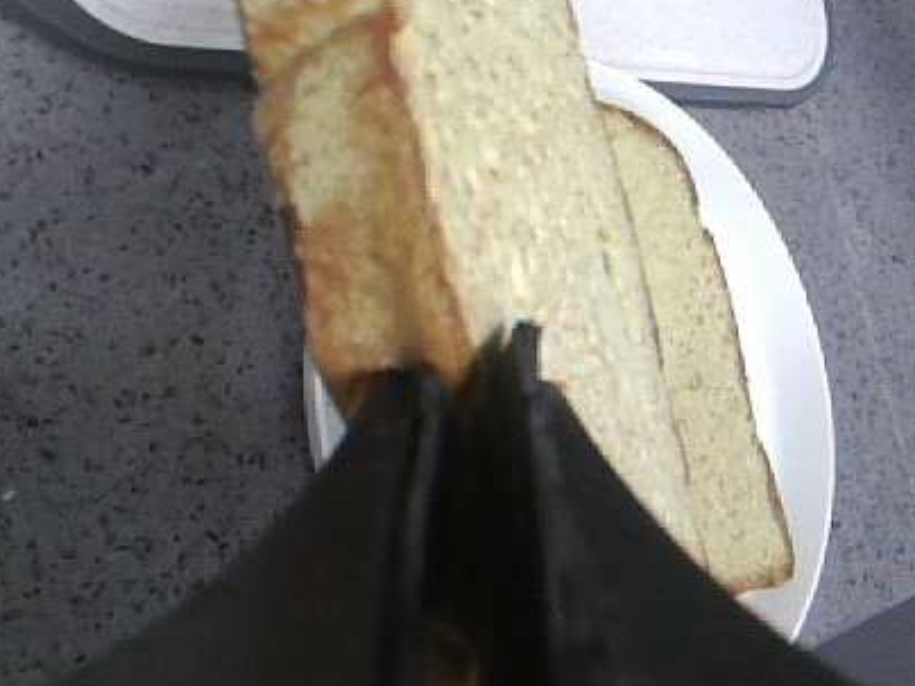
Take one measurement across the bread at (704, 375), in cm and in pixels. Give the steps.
True size ~ 13.5 cm
Edge pixels: (640, 119), (757, 587)
Apparent size = sqrt((757 - 640)**2 + (587 - 119)**2) = 482 px
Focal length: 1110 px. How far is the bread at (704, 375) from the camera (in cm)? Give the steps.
Distance = focal length * true size / apparent size = 1110 * 13.5 / 482 = 31.1 cm
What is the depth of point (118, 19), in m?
0.252
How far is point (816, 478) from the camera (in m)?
0.342
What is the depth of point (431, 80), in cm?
12.6
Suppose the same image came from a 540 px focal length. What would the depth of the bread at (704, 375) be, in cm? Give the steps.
Distance = focal length * true size / apparent size = 540 * 13.5 / 482 = 15.1 cm
